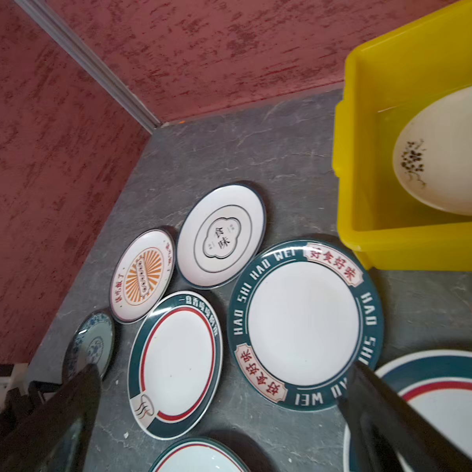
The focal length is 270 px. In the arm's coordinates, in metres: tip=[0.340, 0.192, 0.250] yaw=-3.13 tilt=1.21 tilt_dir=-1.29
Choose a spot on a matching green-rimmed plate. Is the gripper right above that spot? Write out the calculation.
Matching green-rimmed plate: at (196, 454)
Where the gripper would land: (363, 419)
Error right in the picture ≈ -0.185 m
Error up in the picture ≈ -0.023 m
Picture right, in the arm's axes = (cos(yaw), sin(yaw)) = (cos(-3.13), sin(-3.13)) = (-1.000, -0.012)
Picture up, in the arm's axes = (-sin(yaw), cos(yaw)) = (0.012, -1.000)
Move = error right · picture right + error up · picture up = -0.185 · (-1.000, -0.012) + (-0.023) · (0.012, -1.000) = (0.185, 0.025) m
Target = tip + move = (0.340, 0.192) + (0.185, 0.025) = (0.525, 0.217) m
Distance to move = √(0.185² + 0.025²) = 0.187 m
Lined up (within 0.02 m)? 0.187 ≥ 0.02, so no
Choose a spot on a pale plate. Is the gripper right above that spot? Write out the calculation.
Pale plate: at (177, 349)
Where the gripper would land: (363, 419)
Error right in the picture ≈ -0.233 m
Error up in the picture ≈ 0.094 m
Picture right, in the arm's axes = (cos(yaw), sin(yaw)) = (cos(-3.13), sin(-3.13)) = (-1.000, -0.012)
Picture up, in the arm's axes = (-sin(yaw), cos(yaw)) = (0.012, -1.000)
Move = error right · picture right + error up · picture up = -0.233 · (-1.000, -0.012) + 0.094 · (0.012, -1.000) = (0.234, -0.091) m
Target = tip + move = (0.340, 0.192) + (0.234, -0.091) = (0.574, 0.101) m
Distance to move = √(0.234² + (-0.091)²) = 0.251 m
Lined up (within 0.02 m)? 0.251 ≥ 0.02, so no
